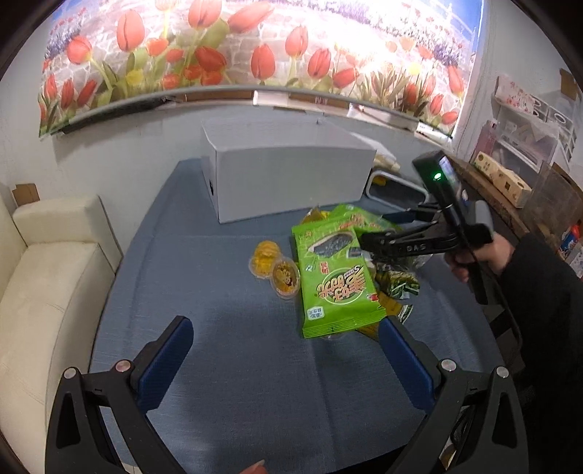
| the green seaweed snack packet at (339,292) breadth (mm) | 70 |
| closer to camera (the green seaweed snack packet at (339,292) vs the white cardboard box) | green seaweed snack packet |
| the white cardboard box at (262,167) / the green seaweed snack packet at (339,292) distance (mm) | 198 |
